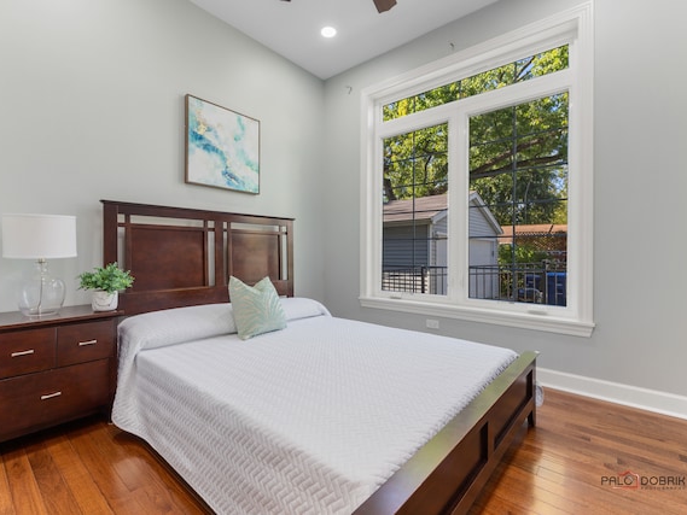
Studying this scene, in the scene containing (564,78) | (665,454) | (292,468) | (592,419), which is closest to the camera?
(292,468)

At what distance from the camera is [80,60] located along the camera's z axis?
7.61ft

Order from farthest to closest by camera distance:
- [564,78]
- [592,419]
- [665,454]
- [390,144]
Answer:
[390,144], [564,78], [592,419], [665,454]

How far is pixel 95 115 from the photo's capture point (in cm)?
239

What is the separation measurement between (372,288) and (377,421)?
2.69 m

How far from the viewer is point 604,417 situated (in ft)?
7.54

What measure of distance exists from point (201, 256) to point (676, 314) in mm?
3403

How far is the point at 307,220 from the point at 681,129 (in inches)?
122

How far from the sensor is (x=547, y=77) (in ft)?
9.23

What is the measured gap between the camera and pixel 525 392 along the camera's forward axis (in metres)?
2.04

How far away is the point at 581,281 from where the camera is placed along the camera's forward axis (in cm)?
265

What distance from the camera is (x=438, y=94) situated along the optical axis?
3.45 metres

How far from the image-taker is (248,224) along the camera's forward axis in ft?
11.0

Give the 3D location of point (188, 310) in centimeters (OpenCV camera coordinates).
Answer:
(-111, 38, 246)

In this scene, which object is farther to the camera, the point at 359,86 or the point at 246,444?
the point at 359,86

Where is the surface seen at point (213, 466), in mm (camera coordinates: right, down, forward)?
(-509, 811, 1345)

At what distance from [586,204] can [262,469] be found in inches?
107

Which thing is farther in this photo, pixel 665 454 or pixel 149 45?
pixel 149 45

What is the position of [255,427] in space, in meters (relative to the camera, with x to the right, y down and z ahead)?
(-0.31, 0.59, 1.20)

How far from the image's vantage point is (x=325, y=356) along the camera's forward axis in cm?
193

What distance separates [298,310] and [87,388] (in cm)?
146

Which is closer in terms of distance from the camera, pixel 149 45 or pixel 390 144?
pixel 149 45

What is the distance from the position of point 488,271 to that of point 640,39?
190 cm
